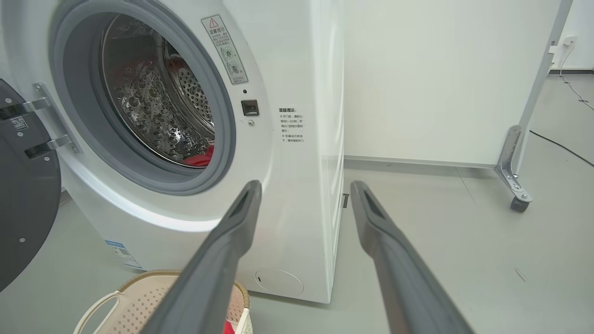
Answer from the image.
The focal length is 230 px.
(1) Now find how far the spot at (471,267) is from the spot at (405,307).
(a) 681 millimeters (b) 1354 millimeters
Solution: (a)
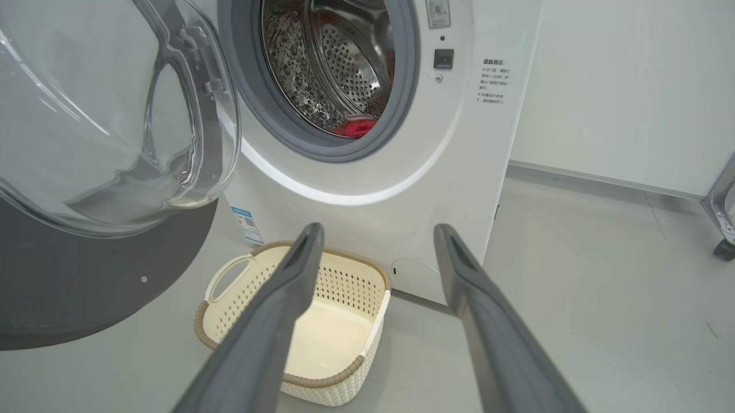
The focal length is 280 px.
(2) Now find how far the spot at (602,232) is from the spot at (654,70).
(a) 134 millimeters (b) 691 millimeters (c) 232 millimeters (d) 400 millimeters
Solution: (d)
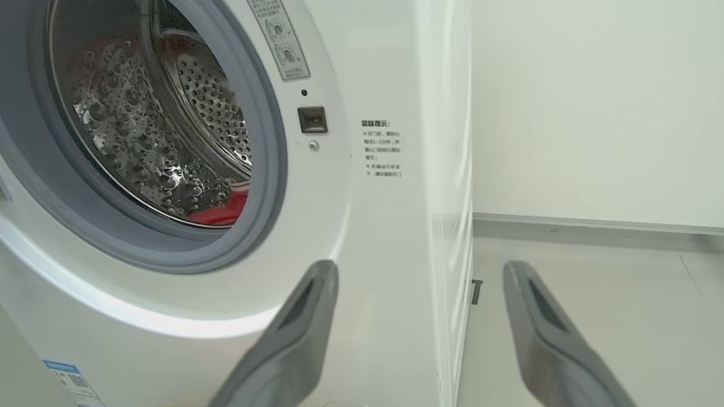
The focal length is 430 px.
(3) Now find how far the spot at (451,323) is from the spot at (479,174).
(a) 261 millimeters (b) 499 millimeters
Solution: (b)
